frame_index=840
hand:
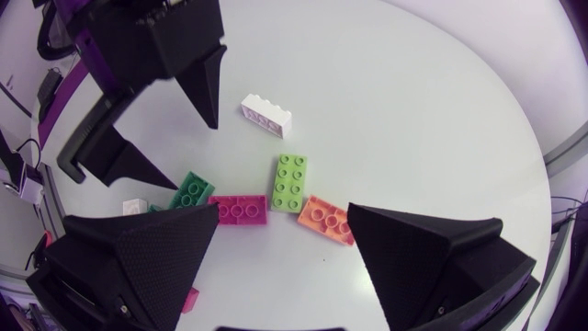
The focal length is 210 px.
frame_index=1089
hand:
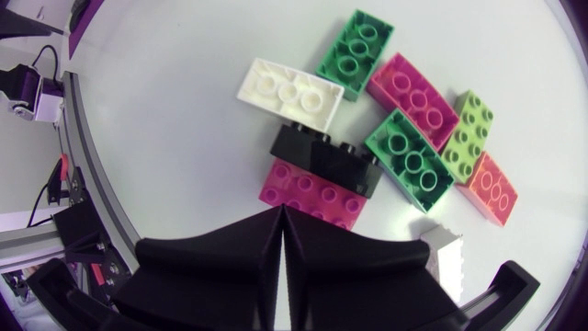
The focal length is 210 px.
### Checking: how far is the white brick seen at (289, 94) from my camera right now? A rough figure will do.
13 cm or so.

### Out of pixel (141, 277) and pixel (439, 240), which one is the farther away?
Pixel (439, 240) sits farther back.

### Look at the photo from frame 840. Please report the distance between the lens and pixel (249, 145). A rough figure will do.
26 cm or so.

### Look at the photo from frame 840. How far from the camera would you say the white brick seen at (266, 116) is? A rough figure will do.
Approximately 24 cm.

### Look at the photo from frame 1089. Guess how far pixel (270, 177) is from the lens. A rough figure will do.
Depth: 13 cm.

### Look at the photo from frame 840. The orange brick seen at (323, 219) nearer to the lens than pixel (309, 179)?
yes

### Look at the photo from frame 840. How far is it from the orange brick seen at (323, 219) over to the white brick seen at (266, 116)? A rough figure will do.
Around 13 cm, point to point.

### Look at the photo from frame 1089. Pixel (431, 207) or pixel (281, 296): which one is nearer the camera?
Pixel (431, 207) is in front.

